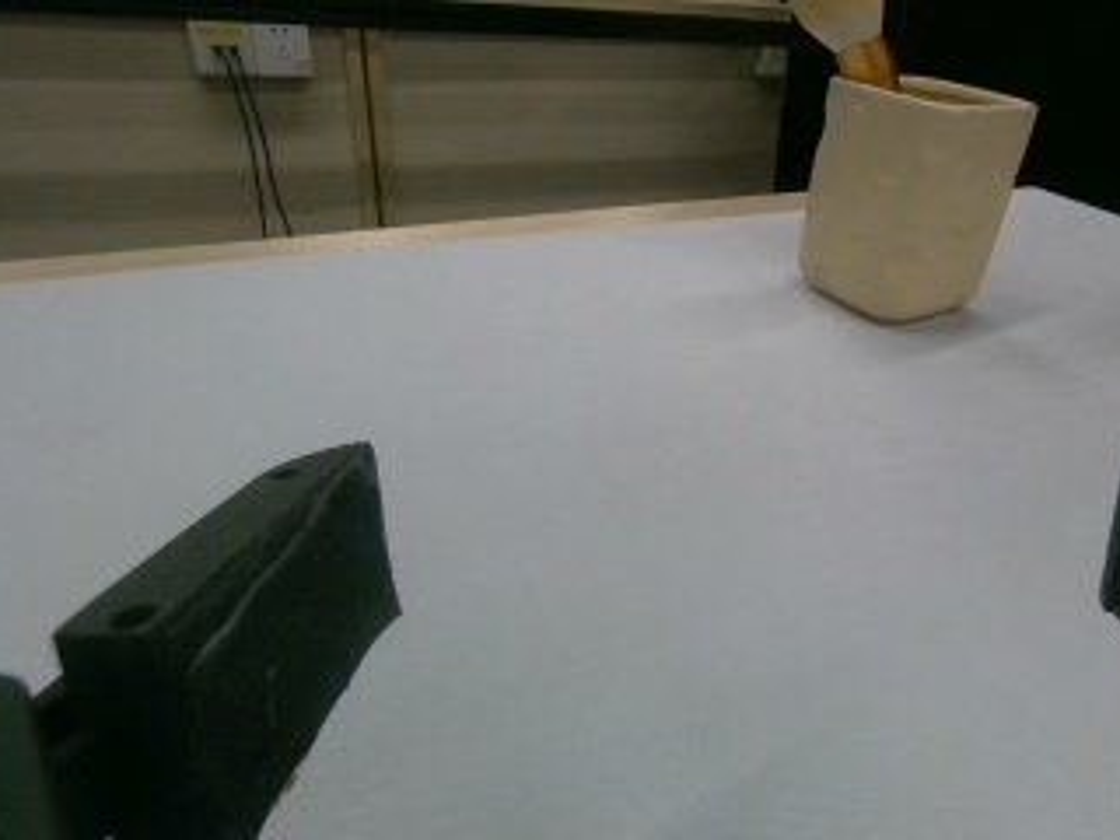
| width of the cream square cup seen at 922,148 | 4 in |
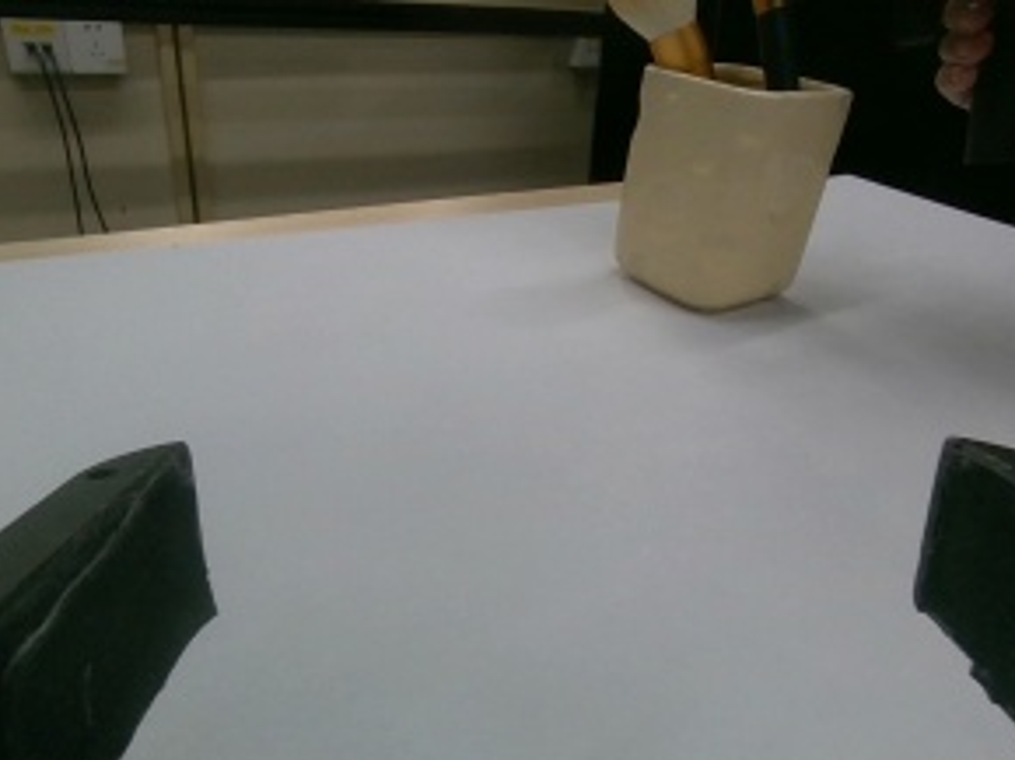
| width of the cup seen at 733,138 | 4 in |
